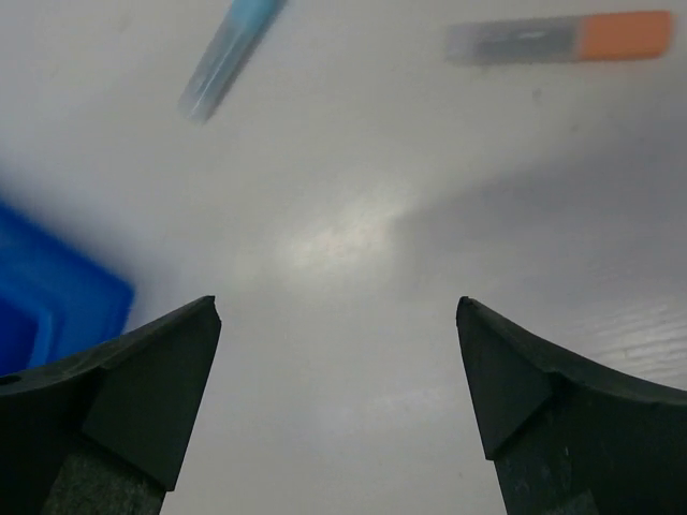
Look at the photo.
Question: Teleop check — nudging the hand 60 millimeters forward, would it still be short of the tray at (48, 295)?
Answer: yes

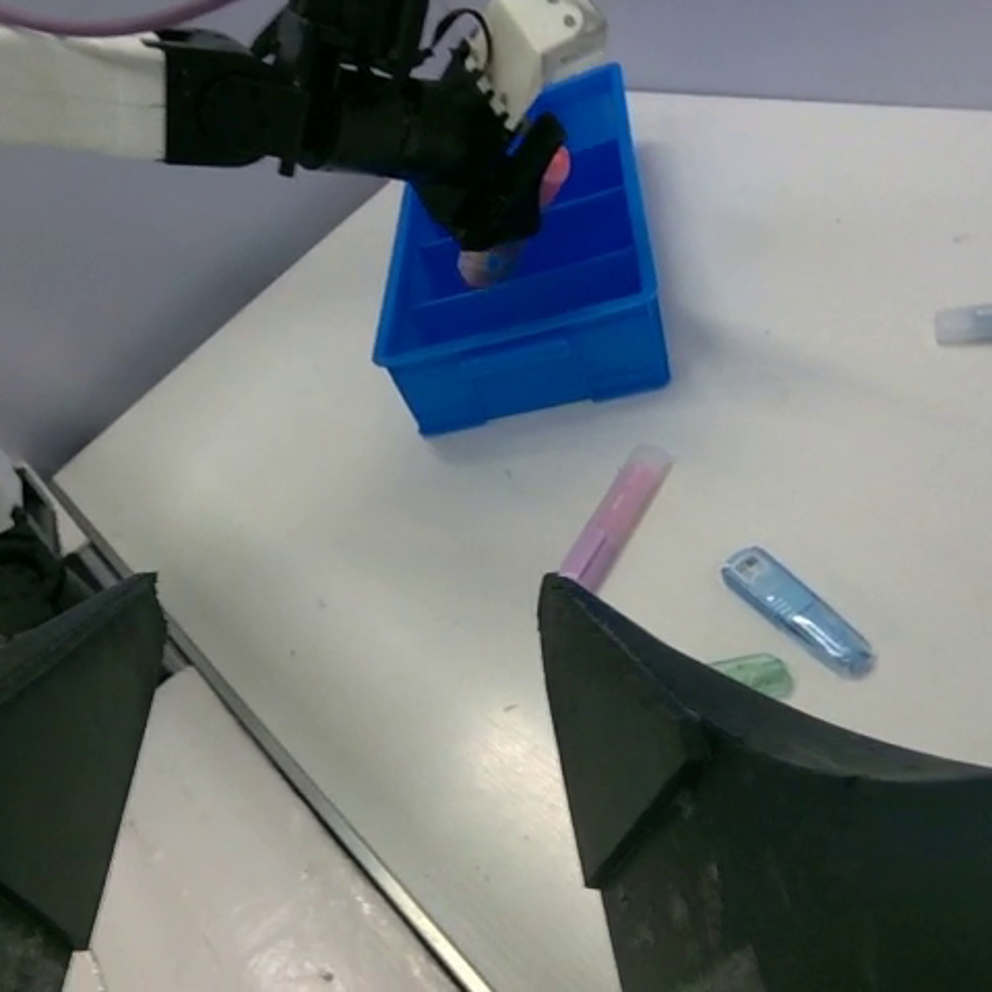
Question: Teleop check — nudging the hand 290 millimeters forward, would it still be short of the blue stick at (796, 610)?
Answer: no

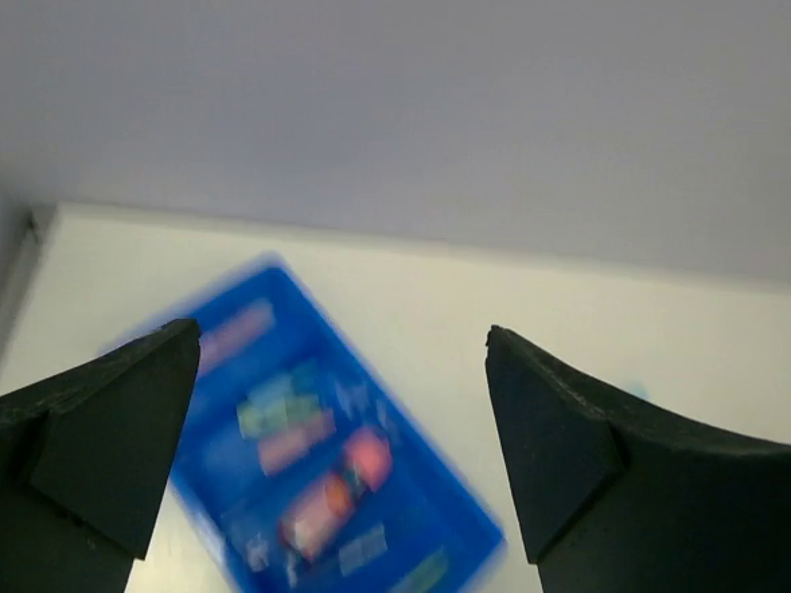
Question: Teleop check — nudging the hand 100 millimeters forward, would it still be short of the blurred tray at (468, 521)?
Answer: no

